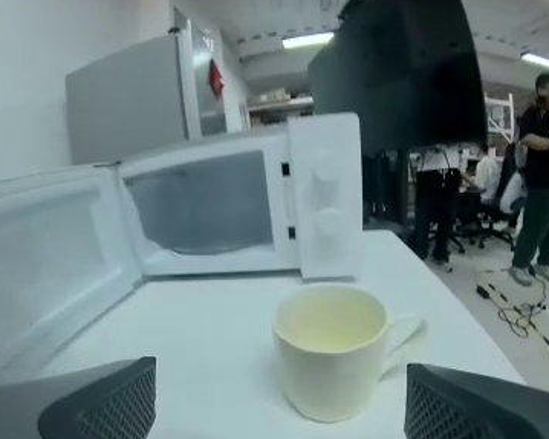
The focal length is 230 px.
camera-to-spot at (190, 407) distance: 6.2 inches
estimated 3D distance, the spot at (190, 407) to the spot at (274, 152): 13.4 inches
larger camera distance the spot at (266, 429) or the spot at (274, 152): the spot at (274, 152)
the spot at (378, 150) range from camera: 41.0 inches
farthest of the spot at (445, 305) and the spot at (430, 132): the spot at (430, 132)
